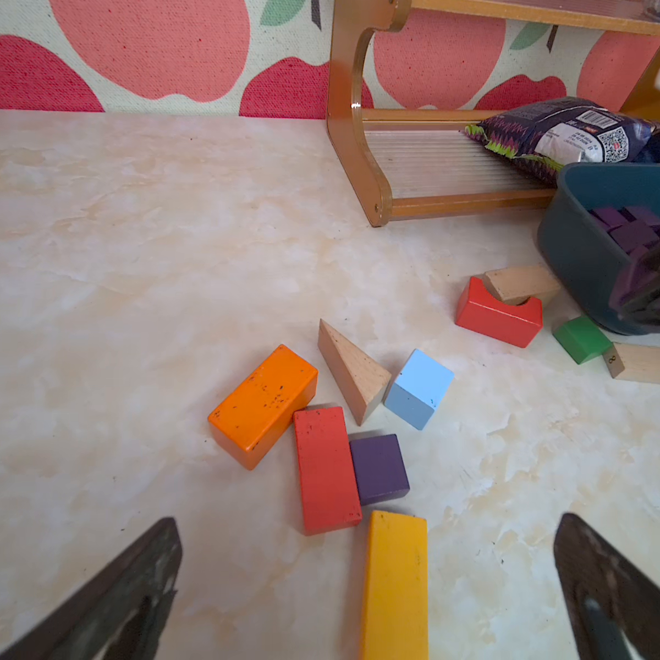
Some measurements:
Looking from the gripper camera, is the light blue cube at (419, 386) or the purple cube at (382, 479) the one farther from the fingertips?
the light blue cube

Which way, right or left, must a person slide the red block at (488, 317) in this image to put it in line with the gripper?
left

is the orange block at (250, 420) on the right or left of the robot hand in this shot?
left

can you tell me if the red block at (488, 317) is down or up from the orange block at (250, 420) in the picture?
up

